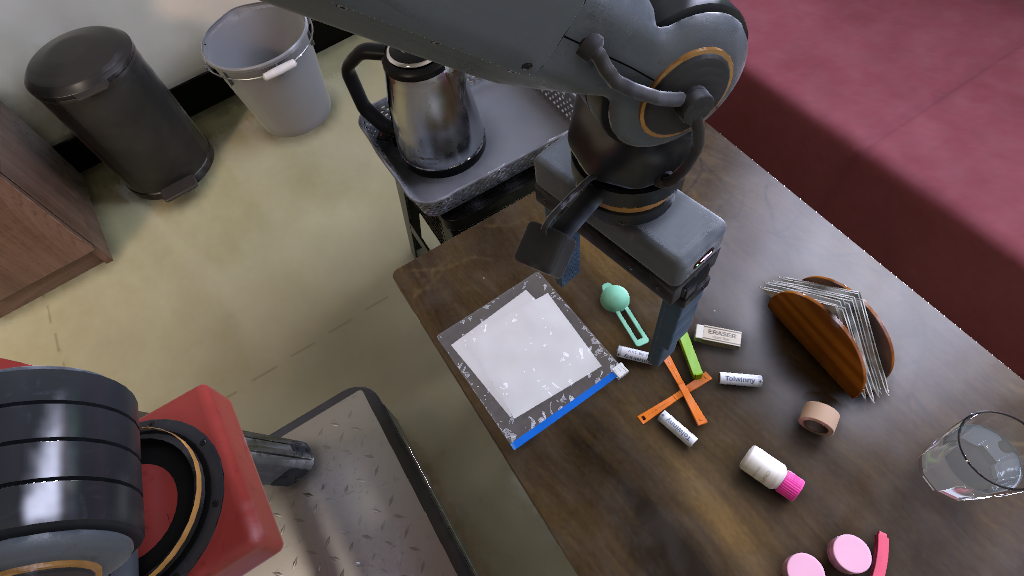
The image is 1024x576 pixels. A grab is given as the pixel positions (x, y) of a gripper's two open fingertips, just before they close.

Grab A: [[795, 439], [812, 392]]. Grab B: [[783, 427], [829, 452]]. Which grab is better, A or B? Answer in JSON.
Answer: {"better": "A", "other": "slips"}

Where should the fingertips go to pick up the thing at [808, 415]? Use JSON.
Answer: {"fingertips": [[812, 444], [827, 402]]}

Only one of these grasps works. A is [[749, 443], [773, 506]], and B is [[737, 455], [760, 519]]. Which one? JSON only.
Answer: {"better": "A", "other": "slips"}

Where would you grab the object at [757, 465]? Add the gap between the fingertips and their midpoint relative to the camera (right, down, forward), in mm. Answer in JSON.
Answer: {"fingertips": [[756, 494], [779, 457]], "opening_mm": 51, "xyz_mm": [287, 210, 643]}

